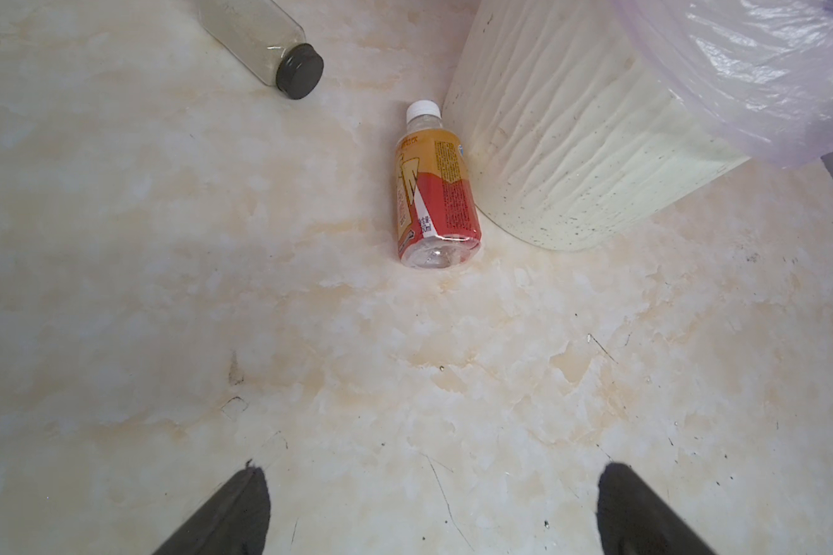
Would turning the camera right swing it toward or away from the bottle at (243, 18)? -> away from
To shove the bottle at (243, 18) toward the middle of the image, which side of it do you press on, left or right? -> left
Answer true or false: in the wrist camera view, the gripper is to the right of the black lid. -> true
